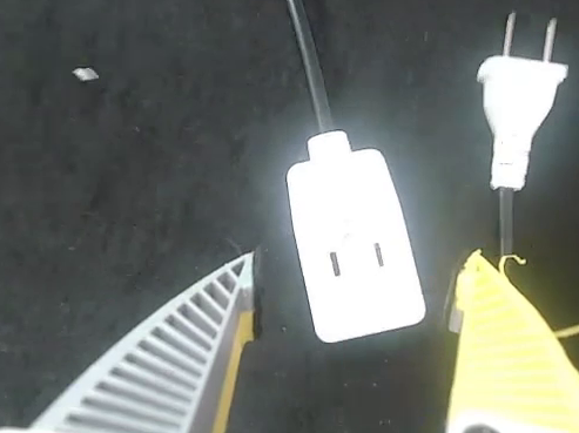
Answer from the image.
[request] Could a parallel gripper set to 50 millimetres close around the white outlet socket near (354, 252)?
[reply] yes
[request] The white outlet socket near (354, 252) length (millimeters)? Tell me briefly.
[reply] It comes to about 55 millimetres.
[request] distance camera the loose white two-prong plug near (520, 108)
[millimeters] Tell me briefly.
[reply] The camera is 162 millimetres from the loose white two-prong plug near (520, 108).
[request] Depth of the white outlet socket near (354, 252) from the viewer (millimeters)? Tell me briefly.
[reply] It's about 138 millimetres away.
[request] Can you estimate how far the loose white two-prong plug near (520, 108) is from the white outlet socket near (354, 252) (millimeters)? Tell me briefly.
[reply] I get 71 millimetres.
